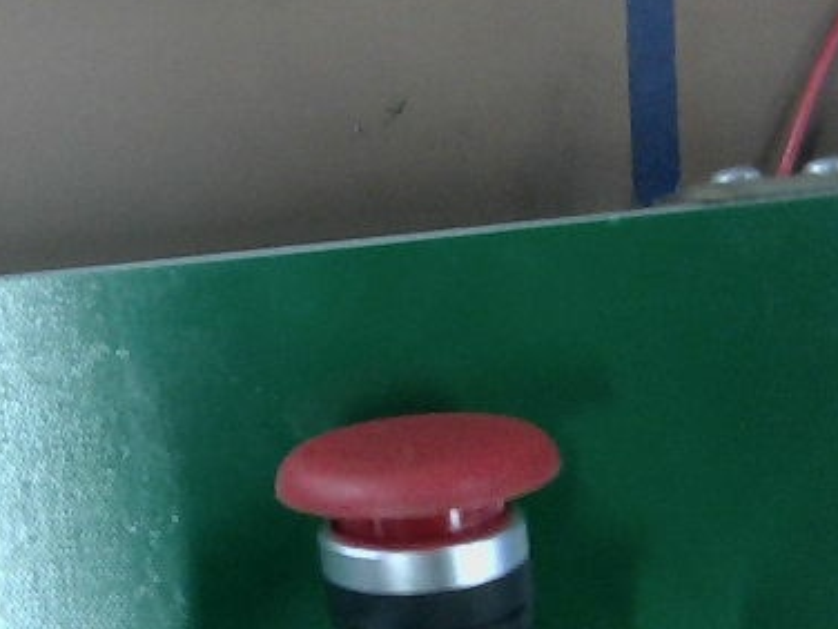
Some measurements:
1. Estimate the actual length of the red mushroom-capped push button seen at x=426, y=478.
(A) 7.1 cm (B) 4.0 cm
(B)
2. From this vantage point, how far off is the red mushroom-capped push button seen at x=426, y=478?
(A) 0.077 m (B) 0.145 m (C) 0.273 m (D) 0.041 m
(B)
